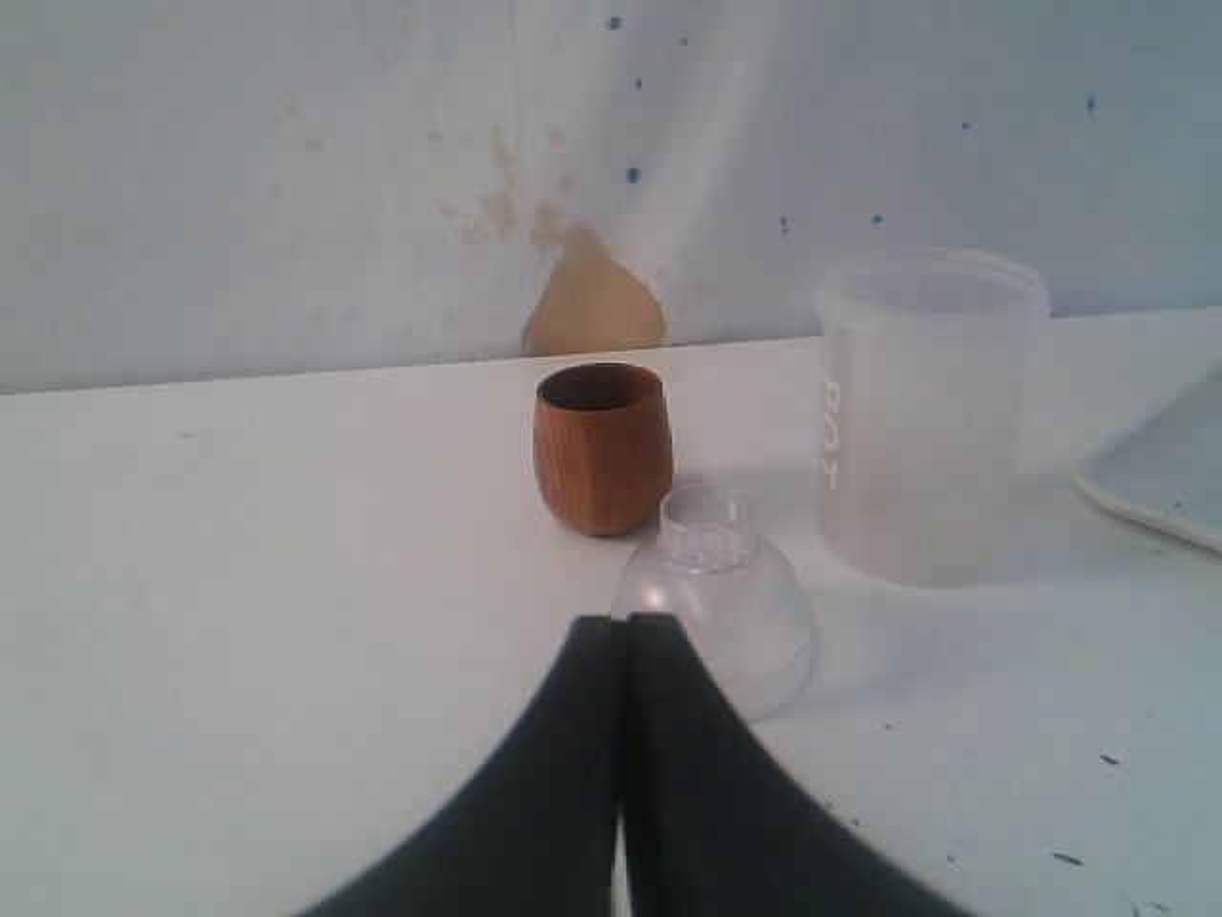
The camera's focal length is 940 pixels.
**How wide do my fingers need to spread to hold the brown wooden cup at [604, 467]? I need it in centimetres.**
7.2 cm.

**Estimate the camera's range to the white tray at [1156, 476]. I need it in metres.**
0.515 m.

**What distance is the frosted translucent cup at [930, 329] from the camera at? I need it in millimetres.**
388 mm.

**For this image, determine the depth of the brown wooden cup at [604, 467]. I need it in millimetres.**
473 mm.

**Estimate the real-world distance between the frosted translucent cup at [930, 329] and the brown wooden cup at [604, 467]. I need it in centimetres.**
17.1 cm.

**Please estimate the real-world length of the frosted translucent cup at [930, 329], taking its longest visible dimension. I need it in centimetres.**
15.9 cm.

